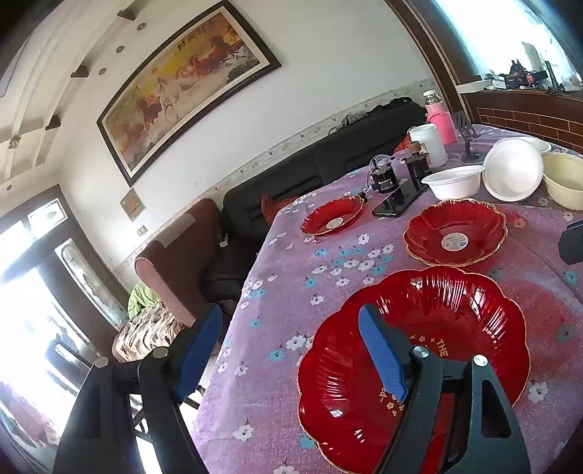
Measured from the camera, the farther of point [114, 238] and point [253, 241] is point [114, 238].
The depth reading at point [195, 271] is 1.4 meters.
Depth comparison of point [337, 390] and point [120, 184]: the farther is point [120, 184].
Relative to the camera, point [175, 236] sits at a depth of 1.3 meters.
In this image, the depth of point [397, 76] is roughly 1.3 meters.
